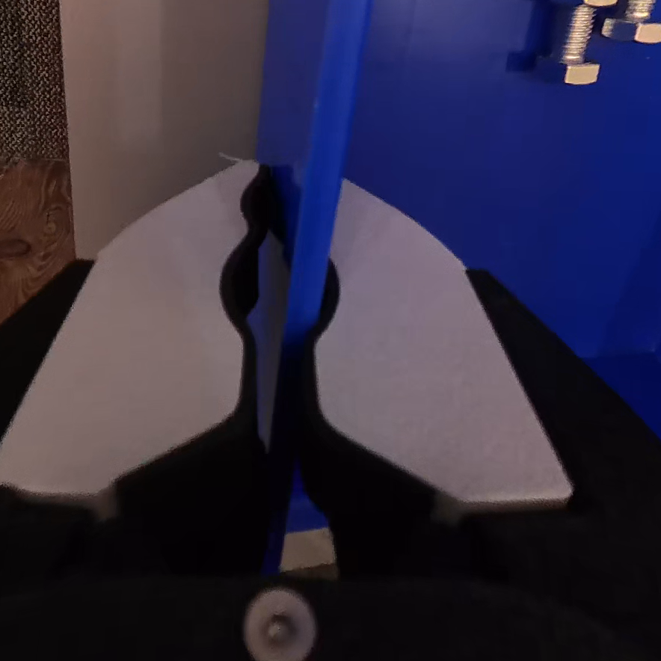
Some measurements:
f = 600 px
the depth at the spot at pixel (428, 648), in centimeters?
5.5
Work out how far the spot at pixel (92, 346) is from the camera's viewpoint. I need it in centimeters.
7.9
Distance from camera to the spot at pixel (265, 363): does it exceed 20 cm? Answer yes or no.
no
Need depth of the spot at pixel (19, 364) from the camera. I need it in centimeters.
7.6
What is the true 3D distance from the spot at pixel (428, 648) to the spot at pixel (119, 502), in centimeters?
3.2
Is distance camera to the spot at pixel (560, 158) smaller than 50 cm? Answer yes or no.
yes
